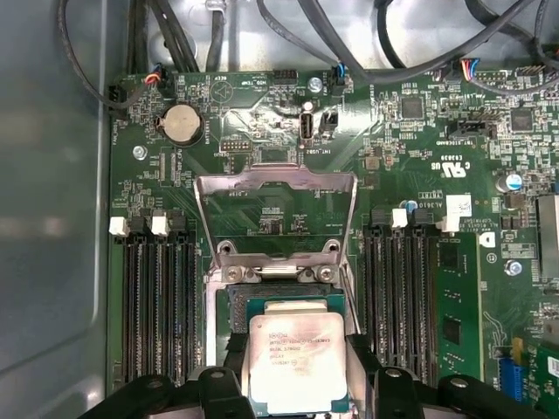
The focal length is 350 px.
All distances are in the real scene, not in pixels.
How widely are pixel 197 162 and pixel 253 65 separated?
0.225 ft

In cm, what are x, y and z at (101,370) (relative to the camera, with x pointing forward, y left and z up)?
(17.7, 9.0, -8.1)

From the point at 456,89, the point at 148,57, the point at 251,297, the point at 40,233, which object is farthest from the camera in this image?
the point at 148,57

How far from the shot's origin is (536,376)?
0.506 ft

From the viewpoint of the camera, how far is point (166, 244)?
6.95 inches

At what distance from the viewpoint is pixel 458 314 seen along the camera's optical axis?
15.4 cm

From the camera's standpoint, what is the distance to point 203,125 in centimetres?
18.4

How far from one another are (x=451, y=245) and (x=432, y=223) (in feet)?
0.052

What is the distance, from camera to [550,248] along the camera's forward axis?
0.171 metres

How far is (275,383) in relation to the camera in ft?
0.501

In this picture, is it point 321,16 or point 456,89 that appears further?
point 456,89

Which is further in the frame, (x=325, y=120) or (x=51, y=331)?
(x=325, y=120)

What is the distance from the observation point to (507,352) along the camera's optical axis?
175 mm

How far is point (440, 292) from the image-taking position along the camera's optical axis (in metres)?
0.167

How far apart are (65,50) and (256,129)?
0.093 m

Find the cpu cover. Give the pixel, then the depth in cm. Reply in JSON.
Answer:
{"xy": [275, 181], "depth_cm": 18.3}

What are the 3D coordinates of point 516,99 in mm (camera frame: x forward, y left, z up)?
(185, -129, 61)

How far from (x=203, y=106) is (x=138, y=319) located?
0.117m
